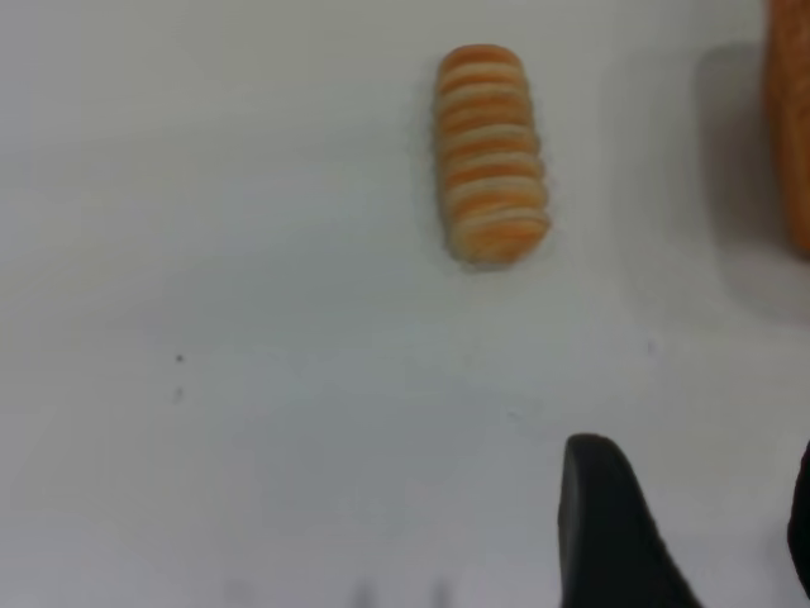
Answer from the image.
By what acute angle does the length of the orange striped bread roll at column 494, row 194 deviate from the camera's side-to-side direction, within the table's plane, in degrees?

86

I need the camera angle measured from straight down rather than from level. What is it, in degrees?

22

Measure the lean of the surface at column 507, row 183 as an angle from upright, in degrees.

87

